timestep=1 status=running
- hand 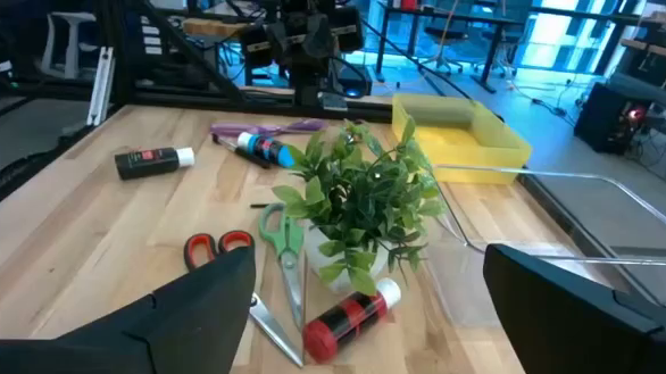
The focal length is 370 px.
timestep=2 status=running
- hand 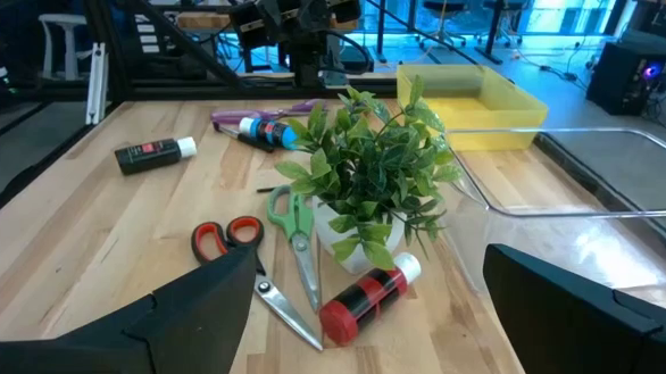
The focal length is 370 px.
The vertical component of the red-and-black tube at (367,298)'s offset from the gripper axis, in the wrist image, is 11.9 cm down.
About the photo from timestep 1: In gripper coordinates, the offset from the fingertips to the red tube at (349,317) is 0.6 cm left, 14.6 cm down and 16.4 cm forward.
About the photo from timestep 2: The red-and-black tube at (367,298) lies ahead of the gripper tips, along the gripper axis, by 15.2 cm.
